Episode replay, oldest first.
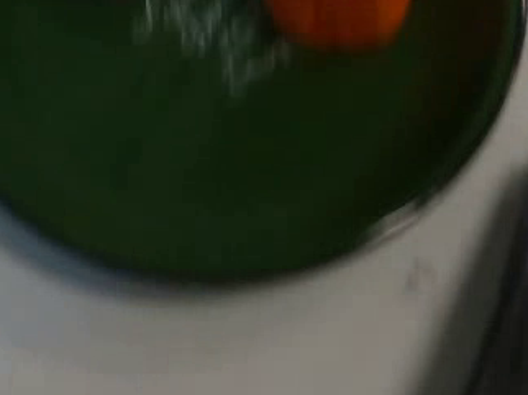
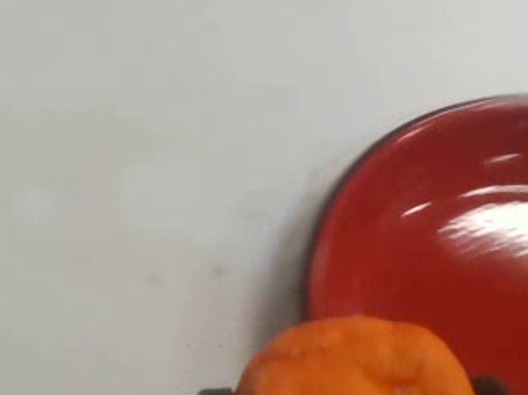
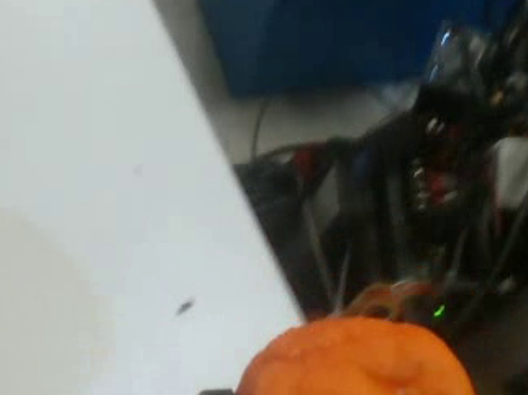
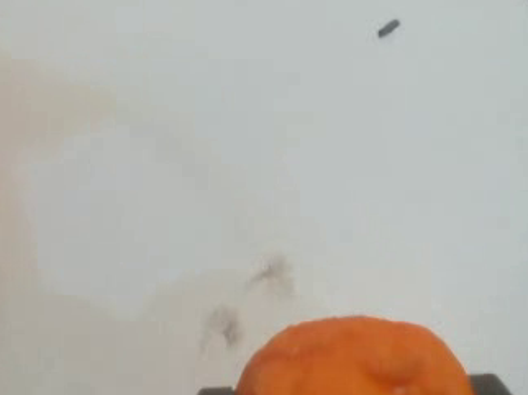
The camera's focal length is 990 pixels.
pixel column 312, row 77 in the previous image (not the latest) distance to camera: 1.158 m
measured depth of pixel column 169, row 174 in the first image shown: 0.367 m
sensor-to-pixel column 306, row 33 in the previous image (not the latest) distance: 1.078 m
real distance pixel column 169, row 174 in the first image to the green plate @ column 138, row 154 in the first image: 0.014 m
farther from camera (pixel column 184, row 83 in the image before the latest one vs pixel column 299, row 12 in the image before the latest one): pixel column 299, row 12 in the image before the latest one
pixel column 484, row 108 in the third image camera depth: 0.766 m
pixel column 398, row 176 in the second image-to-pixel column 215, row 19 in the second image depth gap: 0.079 m
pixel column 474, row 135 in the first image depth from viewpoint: 0.353 m
